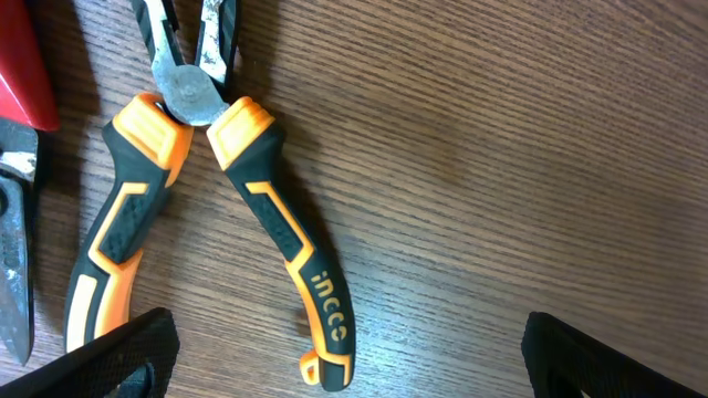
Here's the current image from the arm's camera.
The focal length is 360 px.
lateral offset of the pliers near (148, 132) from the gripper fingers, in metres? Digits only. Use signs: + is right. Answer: -0.054
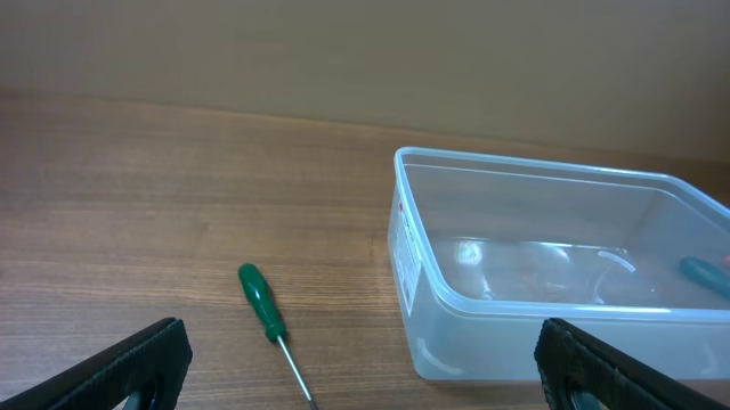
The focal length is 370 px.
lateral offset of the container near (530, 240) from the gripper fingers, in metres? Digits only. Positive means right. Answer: 0.179
